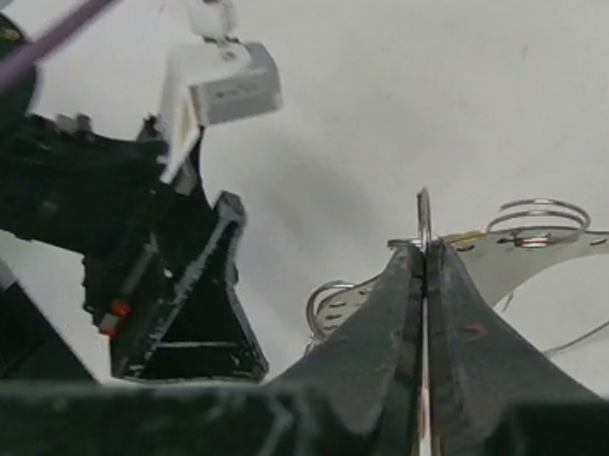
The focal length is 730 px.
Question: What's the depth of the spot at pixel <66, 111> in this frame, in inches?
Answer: 27.8

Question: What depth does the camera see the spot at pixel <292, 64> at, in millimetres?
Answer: 641

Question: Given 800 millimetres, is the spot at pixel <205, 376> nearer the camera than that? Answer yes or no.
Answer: yes

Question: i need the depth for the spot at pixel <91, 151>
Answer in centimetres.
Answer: 35.6

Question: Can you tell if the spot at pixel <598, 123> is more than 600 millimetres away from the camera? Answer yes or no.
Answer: no

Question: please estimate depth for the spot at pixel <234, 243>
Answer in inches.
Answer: 14.7

